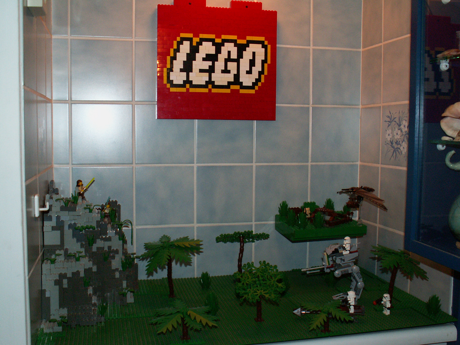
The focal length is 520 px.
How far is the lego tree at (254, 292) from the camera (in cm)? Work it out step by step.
Opposite edges: (264, 261), (256, 321)
Real size: about 12.2 cm
Apparent size = sqrt((264 - 256)^2 + (321 - 261)^2) = 61 px
Distance = focal length * real size / apparent size = 520 * 12.2 / 61 = 104.0 cm
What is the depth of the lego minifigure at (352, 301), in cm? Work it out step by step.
Opposite edges: (352, 290), (349, 312)
Real size: about 4.3 cm
Apparent size = sqrt((352 - 349)^2 + (312 - 290)^2) = 22 px
Distance = focal length * real size / apparent size = 520 * 4.3 / 22 = 101.6 cm
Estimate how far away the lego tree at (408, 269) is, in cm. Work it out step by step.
Opposite edges: (372, 245), (393, 290)
Real size: about 10.6 cm
Apparent size = sqrt((393 - 372)^2 + (290 - 245)^2) = 50 px
Distance = focal length * real size / apparent size = 520 * 10.6 / 50 = 110.2 cm
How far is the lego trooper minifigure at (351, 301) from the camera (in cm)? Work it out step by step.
Opposite edges: (352, 290), (349, 312)
Real size: about 4.3 cm
Apparent size = sqrt((352 - 349)^2 + (312 - 290)^2) = 22 px
Distance = focal length * real size / apparent size = 520 * 4.3 / 22 = 101.6 cm
